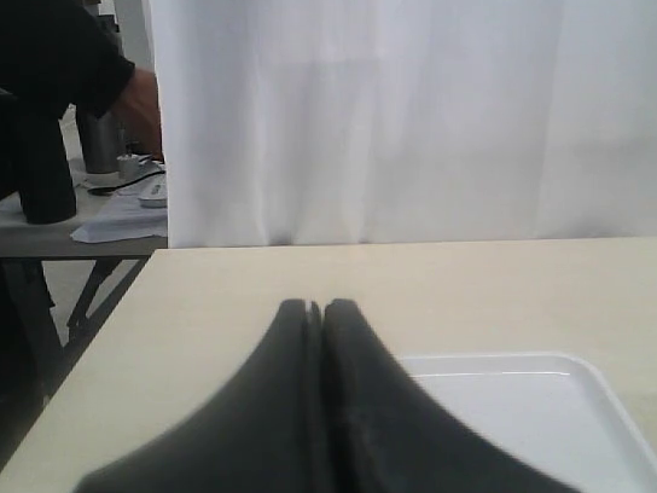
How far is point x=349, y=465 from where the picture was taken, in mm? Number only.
68
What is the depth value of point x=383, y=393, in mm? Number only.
82
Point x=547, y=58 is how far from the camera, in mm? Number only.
599
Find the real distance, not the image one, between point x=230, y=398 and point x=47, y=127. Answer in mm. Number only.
852
